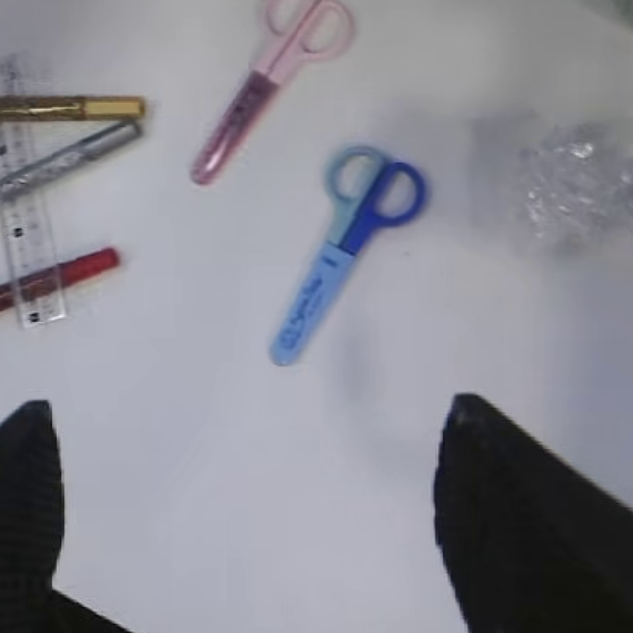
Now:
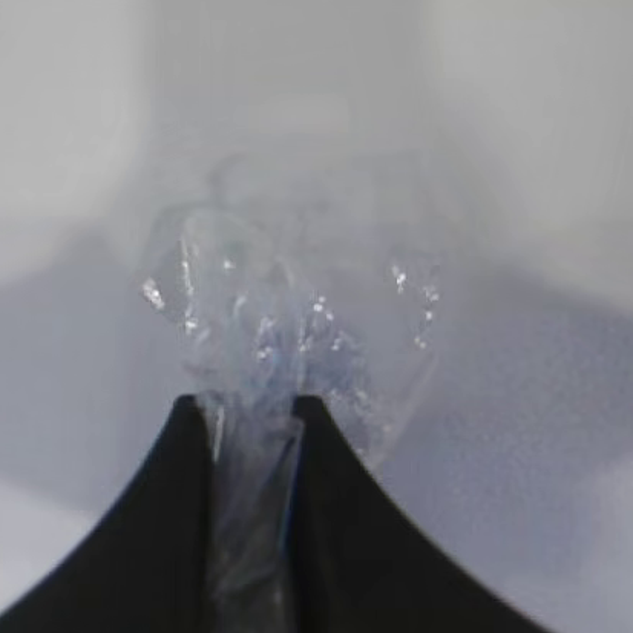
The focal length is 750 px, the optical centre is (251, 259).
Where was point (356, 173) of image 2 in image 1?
[619, 142]
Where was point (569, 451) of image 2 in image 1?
out of view
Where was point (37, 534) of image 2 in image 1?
[461, 228]
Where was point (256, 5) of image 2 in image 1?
[602, 75]
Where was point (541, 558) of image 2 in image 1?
out of view
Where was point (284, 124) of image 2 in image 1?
[598, 118]
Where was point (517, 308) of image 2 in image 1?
out of view
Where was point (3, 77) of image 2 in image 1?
[502, 76]
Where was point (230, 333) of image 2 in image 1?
[555, 180]
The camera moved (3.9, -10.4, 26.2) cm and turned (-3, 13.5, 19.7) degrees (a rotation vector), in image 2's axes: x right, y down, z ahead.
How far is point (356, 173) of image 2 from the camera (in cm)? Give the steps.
In image 1: (619, 142)
Lens distortion: small
Without the rotation = (619, 142) rotated by (3, -13.5, -19.7) degrees = (364, 31)
Shift in y = 31 - 173 = -142 px
Pixels from centre = 31 - 259 = -228 px
Depth = (focal length · move down - pixels from centre · move ahead) / shift = (750 · (-10.4) - (-228) · 26.2) / (-142) = (-7800 - (-5973.6)) / (-142) = -1826.4 / (-142) = 12.9 cm
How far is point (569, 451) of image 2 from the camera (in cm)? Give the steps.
In image 1: out of view, so can't triangulate
Depth ≈ 13.1 cm
